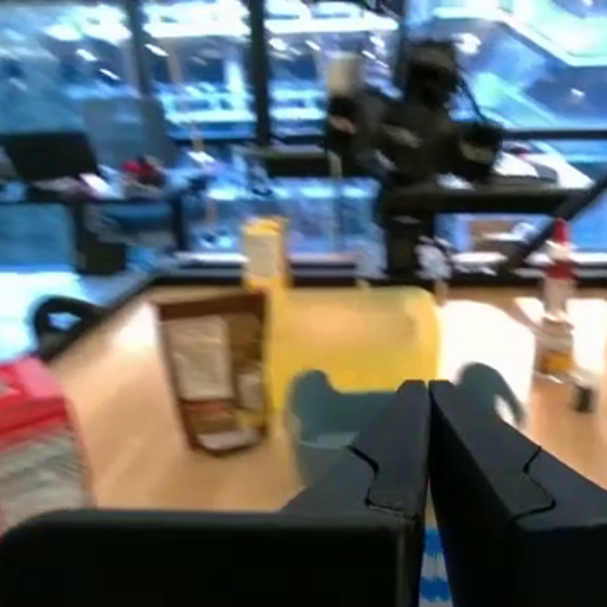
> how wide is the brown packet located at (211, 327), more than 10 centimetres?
No
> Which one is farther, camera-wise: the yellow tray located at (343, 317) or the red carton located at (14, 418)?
The yellow tray
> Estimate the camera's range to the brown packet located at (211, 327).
Approximately 38.6 centimetres
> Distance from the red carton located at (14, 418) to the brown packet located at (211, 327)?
Approximately 15.6 centimetres
